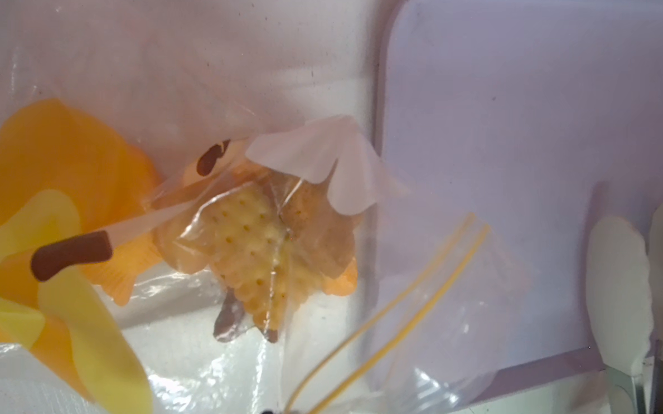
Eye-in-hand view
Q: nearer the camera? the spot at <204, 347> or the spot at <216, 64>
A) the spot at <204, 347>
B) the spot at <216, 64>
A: B
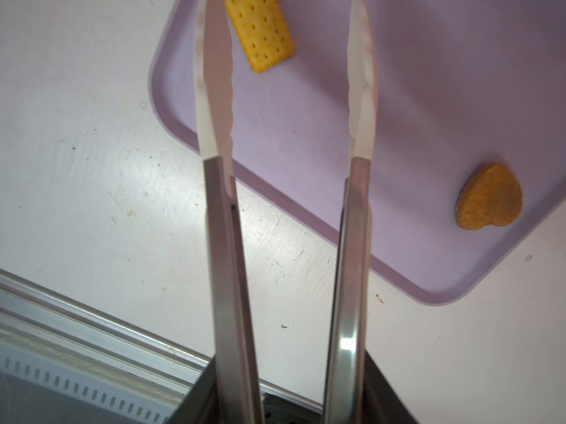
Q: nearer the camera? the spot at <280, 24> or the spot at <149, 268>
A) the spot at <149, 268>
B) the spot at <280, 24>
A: B
